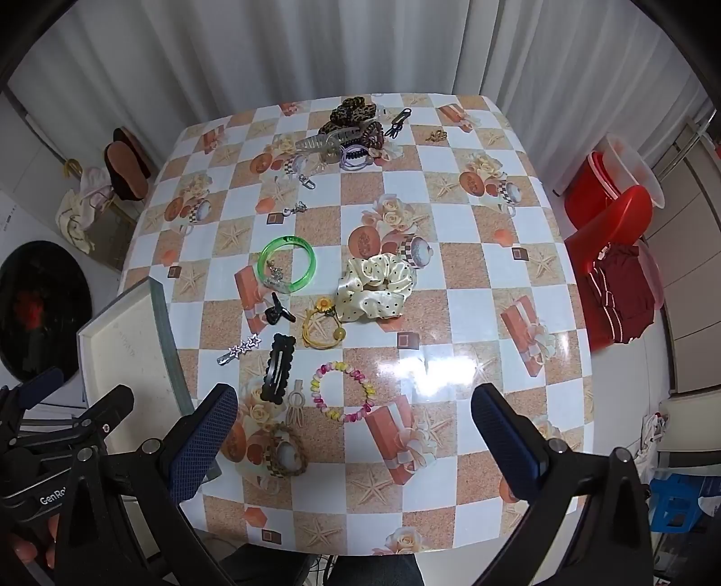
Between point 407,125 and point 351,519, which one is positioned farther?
point 407,125

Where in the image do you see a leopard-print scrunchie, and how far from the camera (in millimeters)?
(351, 112), 379 millimeters

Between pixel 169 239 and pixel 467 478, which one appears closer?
pixel 467 478

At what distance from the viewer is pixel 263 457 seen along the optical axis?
0.28 m

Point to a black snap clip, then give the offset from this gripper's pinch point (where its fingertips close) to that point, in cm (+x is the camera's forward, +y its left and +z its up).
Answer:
(279, 367), offset (17.9, 8.7, -3.3)

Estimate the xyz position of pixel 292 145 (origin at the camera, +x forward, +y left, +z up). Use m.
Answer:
(0.424, 0.108, 0.287)

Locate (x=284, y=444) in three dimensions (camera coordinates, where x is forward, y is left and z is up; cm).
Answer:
(28.4, 7.9, -15.7)

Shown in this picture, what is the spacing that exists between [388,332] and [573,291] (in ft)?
0.92

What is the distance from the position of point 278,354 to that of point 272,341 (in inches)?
0.70

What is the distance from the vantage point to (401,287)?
0.32 meters

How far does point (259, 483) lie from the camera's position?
0.27m

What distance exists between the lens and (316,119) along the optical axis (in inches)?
17.56

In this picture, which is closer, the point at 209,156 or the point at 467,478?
the point at 467,478

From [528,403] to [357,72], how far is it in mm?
791

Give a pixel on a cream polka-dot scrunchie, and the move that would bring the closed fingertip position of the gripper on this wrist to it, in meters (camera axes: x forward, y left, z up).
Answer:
(376,286), offset (0.184, -0.025, 0.060)

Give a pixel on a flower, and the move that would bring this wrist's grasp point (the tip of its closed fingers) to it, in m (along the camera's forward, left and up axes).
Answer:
[321, 327], offset (0.194, 0.039, 0.014)

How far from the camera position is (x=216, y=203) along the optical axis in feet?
1.29

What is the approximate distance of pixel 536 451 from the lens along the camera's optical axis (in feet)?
0.20

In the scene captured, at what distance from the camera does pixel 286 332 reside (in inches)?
12.74

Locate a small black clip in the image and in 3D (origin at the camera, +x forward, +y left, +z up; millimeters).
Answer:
[276,313], at (326, 93, -7)

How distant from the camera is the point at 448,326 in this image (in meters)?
0.31

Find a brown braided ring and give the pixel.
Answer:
[288, 450]

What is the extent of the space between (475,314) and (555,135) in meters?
0.89
